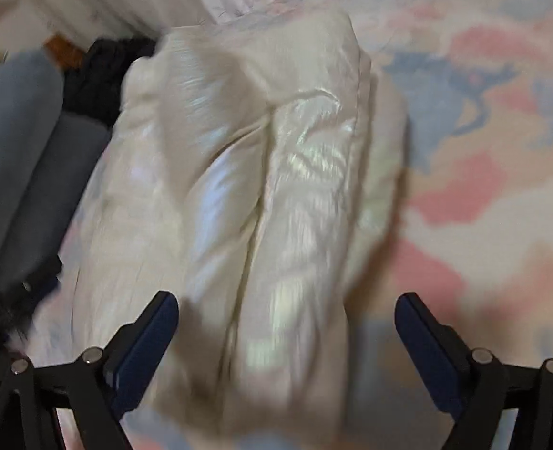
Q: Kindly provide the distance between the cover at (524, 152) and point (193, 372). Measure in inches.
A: 9.3 inches
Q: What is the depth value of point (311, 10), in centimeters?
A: 45.3 centimeters
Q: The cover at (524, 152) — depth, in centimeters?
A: 14.1 centimeters
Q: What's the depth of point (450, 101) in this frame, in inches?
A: 7.6 inches
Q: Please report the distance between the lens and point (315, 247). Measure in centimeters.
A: 11.8 centimeters
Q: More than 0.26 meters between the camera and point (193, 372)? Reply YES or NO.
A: NO
